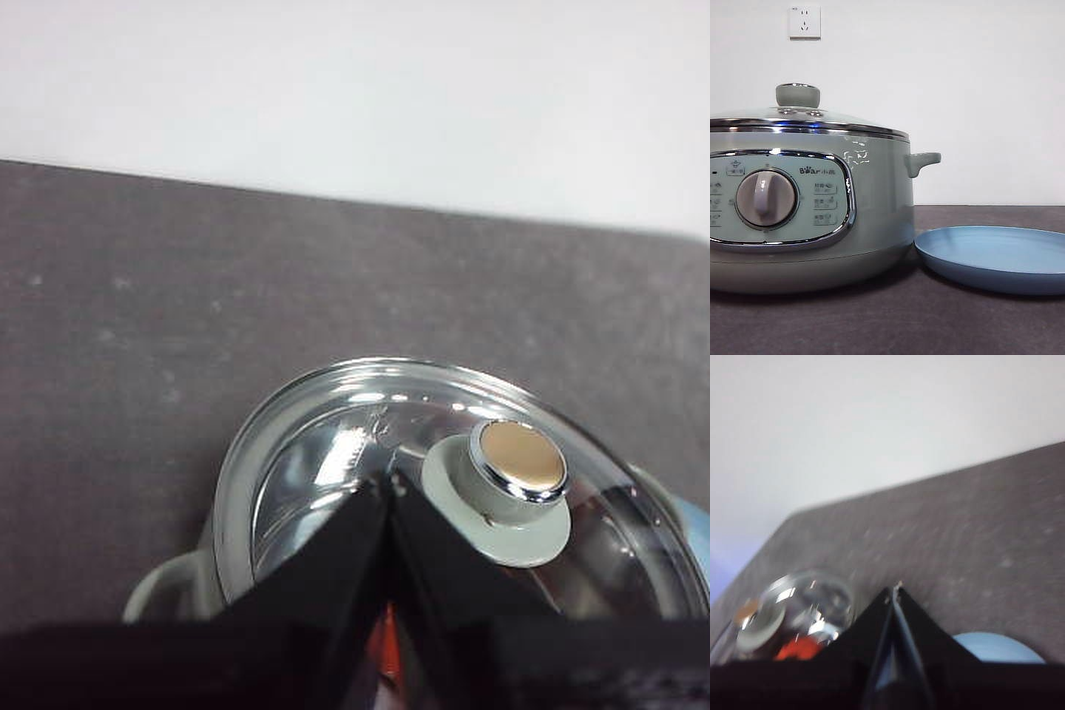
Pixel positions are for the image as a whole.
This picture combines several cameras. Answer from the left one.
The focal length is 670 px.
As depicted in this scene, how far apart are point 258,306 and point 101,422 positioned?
0.633 feet

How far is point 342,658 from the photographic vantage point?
8.2 centimetres

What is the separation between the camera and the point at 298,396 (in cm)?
34.5

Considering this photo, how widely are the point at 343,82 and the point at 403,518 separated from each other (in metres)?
0.708

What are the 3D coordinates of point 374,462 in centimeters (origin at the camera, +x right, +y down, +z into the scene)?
(1.1, 6.1, 38.2)

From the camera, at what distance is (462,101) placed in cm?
79.3

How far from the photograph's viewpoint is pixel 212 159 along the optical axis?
29.58 inches

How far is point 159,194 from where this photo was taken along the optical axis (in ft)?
2.364

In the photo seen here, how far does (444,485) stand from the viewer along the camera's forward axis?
0.283m

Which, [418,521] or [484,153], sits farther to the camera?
[484,153]

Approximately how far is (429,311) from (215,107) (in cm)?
31.0

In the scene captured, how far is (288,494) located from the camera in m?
0.335

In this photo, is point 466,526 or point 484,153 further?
point 484,153

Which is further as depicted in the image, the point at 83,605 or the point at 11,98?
the point at 11,98

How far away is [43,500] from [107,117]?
42.9 centimetres

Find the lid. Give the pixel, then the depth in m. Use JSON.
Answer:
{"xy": [464, 490], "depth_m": 0.276}

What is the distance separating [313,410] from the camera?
0.351 m

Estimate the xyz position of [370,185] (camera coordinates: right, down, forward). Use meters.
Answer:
(0.020, -0.211, 0.837)
